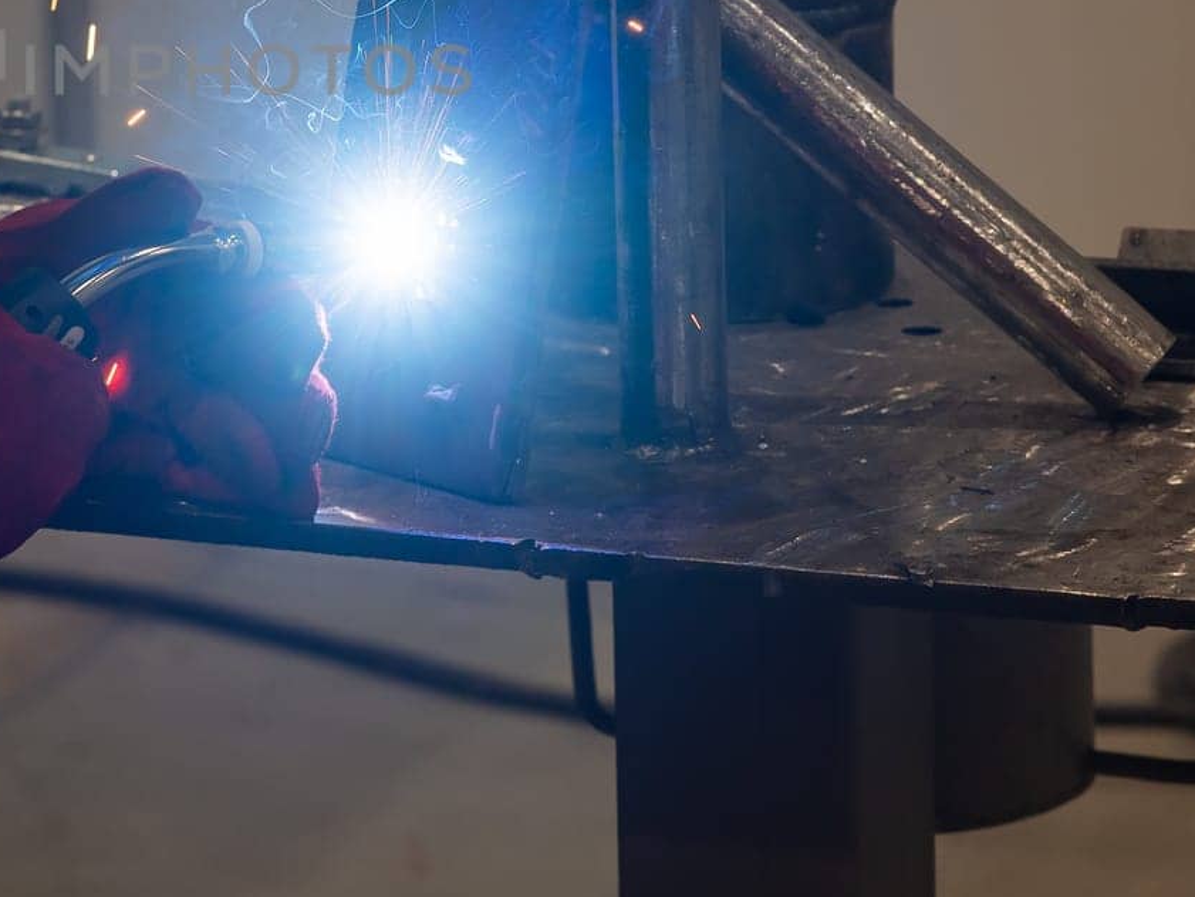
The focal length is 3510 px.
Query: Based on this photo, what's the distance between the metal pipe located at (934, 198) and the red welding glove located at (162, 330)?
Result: 31.8cm.
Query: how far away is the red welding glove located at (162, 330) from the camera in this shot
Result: 135.3cm.
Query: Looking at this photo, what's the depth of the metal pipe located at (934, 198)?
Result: 140.8cm.
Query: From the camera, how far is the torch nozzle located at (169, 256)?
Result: 135.9cm.
